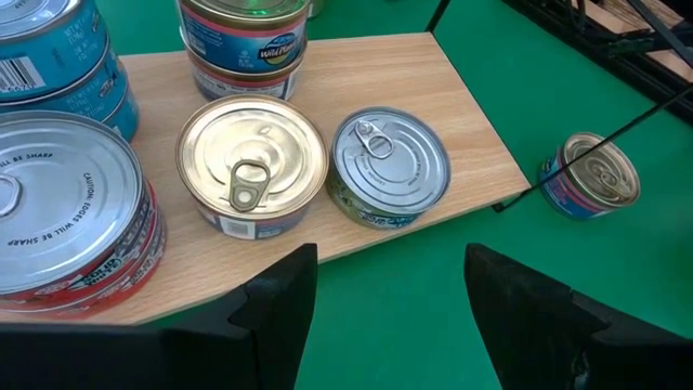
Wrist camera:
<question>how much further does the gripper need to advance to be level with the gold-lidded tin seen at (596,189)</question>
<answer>Approximately 22.2 cm.</answer>
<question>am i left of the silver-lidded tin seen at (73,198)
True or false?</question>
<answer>False</answer>
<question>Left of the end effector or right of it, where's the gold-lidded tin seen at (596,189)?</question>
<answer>The answer is right.</answer>
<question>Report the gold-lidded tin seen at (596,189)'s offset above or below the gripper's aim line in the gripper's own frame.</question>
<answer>It's 5.0 cm down in the gripper's frame.</answer>
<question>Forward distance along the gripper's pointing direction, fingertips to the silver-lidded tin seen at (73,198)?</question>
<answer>About 4.5 cm along the axis.</answer>
